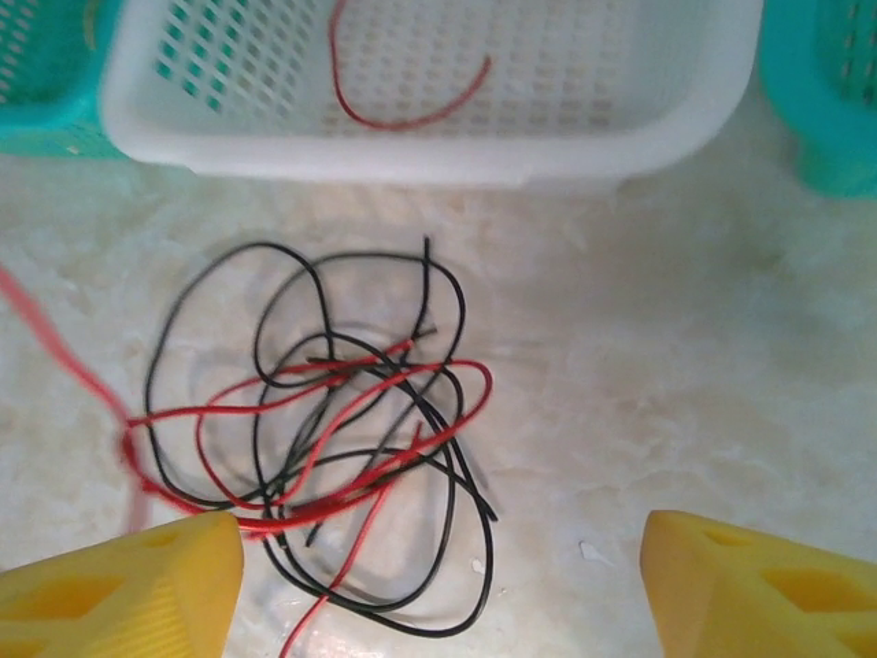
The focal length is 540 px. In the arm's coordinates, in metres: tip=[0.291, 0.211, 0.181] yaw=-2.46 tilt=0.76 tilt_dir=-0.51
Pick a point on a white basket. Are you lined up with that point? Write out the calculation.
White basket: pixel (604, 89)
Going straight down, the gripper lands at: (559, 495)
Offset right in the picture ≈ 0.035 m
Offset up in the picture ≈ 0.199 m
Picture right, in the arm's axes = (cos(yaw), sin(yaw)) = (cos(-2.46), sin(-2.46)) = (-0.777, -0.630)
Picture up, in the arm's axes = (-sin(yaw), cos(yaw)) = (0.630, -0.777)
Move = offset right · picture right + offset up · picture up = 0.035 · (-0.777, -0.630) + 0.199 · (0.630, -0.777) = (0.098, -0.177) m
Target = tip + move = (0.291, 0.211) + (0.098, -0.177) = (0.389, 0.034) m
Distance to move = √(0.098² + (-0.177)²) = 0.202 m
Lined up (within 0.02 m)? 0.202 ≥ 0.02, so no
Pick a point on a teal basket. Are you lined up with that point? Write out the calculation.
Teal basket: pixel (817, 41)
Going straight down, the gripper lands at: (559, 495)
Offset right in the picture ≈ 0.093 m
Offset up in the picture ≈ 0.131 m
Picture right, in the arm's axes = (cos(yaw), sin(yaw)) = (cos(-2.46), sin(-2.46)) = (-0.777, -0.630)
Picture up, in the arm's axes = (-sin(yaw), cos(yaw)) = (0.630, -0.777)
Move = offset right · picture right + offset up · picture up = 0.093 · (-0.777, -0.630) + 0.131 · (0.630, -0.777) = (0.010, -0.160) m
Target = tip + move = (0.291, 0.211) + (0.010, -0.160) = (0.301, 0.051) m
Distance to move = √(0.010² + (-0.160)²) = 0.160 m
Lined up (within 0.02 m)? 0.160 ≥ 0.02, so no
